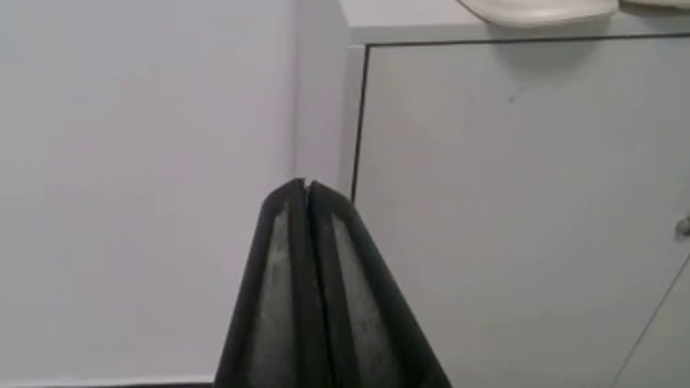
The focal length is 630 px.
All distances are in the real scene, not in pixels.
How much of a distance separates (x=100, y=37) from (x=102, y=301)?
0.321 metres

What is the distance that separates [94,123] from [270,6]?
7.69 inches

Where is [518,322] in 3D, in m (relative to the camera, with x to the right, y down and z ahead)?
(0.115, 0.088, 0.440)

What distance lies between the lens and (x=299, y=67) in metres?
0.534

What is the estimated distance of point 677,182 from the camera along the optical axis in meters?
0.384

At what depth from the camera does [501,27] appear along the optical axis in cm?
30.2

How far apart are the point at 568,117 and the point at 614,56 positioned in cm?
3.5

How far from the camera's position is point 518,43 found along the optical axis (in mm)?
309

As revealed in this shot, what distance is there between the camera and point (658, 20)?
31.8cm

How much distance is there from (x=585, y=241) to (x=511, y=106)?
4.72 inches

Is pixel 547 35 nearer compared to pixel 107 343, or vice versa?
pixel 547 35

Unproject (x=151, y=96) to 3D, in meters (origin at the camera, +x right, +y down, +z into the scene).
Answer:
(-0.176, -0.088, 0.553)

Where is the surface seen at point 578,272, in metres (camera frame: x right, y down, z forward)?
(0.144, 0.050, 0.418)

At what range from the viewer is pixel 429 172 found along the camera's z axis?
1.134 feet

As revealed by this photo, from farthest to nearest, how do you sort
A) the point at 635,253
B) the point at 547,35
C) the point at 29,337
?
the point at 29,337 → the point at 635,253 → the point at 547,35

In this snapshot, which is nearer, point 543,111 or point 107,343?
point 543,111

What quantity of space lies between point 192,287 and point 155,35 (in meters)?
0.302

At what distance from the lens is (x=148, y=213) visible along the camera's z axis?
0.627m

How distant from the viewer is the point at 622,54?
0.325 m

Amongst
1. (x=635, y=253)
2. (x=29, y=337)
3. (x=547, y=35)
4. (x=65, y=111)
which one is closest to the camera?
(x=547, y=35)

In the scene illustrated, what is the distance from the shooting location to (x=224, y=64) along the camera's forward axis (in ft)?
1.792

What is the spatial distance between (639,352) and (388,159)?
278 millimetres
